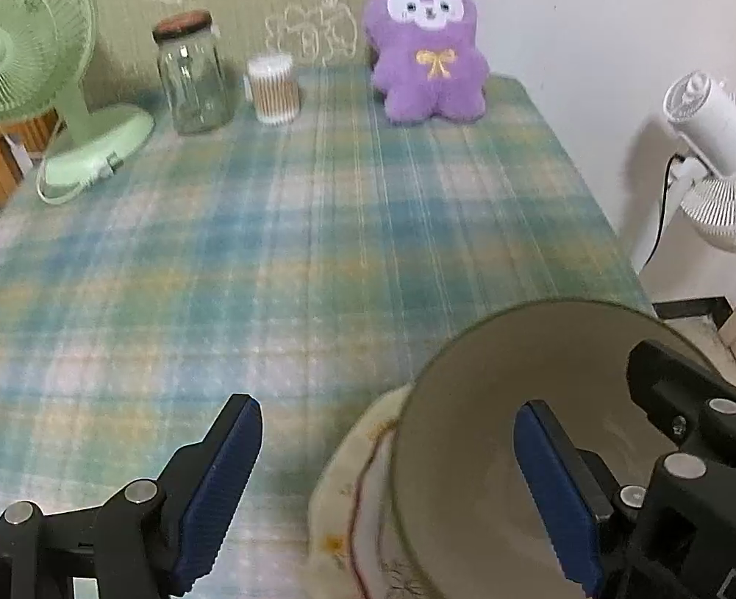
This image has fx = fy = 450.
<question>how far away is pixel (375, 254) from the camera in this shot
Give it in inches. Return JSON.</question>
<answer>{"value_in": 14.3}</answer>
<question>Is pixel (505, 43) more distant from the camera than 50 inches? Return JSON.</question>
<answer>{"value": false}</answer>
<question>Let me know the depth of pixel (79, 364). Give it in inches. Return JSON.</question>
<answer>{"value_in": 12.0}</answer>
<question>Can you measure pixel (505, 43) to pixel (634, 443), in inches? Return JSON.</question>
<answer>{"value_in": 23.5}</answer>
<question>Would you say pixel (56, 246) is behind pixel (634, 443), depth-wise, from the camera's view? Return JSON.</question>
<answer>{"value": true}</answer>
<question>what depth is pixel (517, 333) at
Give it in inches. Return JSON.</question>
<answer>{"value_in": 6.2}</answer>
